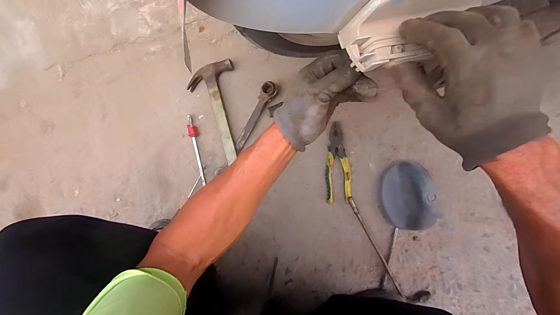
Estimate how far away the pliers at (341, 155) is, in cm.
60.9
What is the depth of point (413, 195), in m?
0.516
